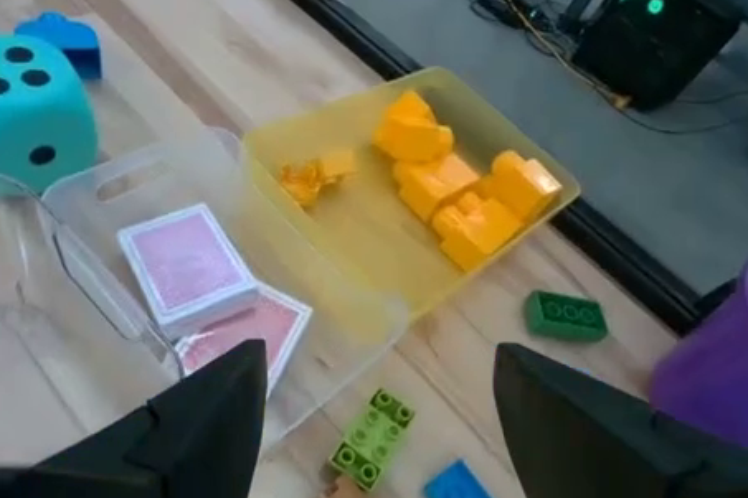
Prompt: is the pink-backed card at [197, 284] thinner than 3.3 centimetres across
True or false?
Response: false

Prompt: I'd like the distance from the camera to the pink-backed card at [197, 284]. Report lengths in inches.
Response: about 13.6 inches

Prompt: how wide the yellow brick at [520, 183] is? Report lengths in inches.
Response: about 2.4 inches

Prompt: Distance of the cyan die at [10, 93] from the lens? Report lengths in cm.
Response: about 33.9 centimetres

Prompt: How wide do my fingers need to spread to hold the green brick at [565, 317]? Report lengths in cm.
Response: about 3.7 centimetres

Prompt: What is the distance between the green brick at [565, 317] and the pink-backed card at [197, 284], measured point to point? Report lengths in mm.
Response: about 299 millimetres

